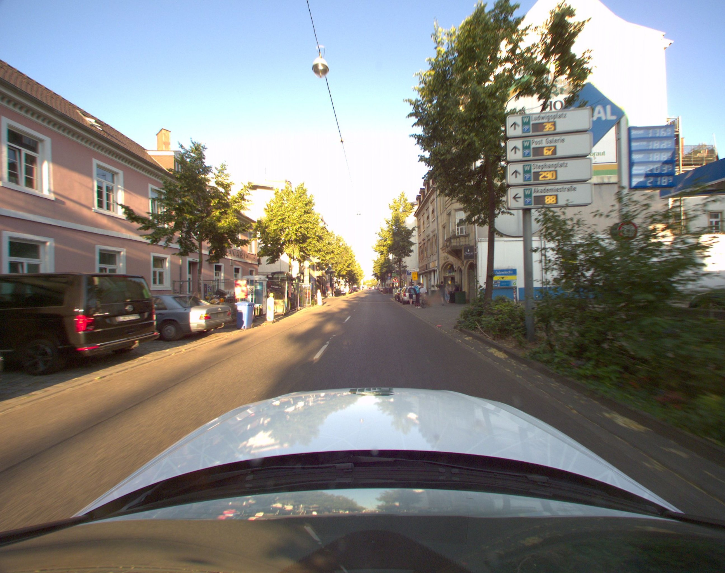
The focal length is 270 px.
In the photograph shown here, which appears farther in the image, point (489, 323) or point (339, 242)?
point (339, 242)

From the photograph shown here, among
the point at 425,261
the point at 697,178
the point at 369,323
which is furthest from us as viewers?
the point at 425,261

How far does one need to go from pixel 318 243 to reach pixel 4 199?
18289mm

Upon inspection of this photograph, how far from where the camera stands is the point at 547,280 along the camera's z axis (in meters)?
4.75

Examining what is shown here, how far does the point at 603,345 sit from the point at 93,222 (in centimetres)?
1799

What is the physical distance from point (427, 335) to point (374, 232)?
2670 centimetres

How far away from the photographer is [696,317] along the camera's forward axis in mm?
3120

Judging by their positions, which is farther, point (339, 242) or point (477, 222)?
point (339, 242)

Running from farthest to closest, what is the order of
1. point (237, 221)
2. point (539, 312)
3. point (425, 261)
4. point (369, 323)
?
point (425, 261), point (237, 221), point (369, 323), point (539, 312)

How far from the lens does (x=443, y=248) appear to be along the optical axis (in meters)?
26.4

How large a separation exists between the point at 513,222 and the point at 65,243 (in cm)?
2345

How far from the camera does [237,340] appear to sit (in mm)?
8427

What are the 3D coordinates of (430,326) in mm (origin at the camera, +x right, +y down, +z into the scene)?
(2428, 1590, 10540)

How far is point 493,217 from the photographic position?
10375 millimetres

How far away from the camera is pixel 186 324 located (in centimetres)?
829

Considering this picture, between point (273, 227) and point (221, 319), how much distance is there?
1437cm

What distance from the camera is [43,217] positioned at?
10.3 m

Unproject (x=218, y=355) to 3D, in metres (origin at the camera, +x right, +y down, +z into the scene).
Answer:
(-3.55, 1.67, 6.47)

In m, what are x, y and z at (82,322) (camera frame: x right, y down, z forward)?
(-5.41, 0.71, 5.14)

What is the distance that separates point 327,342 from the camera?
751 cm

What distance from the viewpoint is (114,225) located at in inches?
516

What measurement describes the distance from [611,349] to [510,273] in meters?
14.8

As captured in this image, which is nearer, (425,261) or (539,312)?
(539,312)
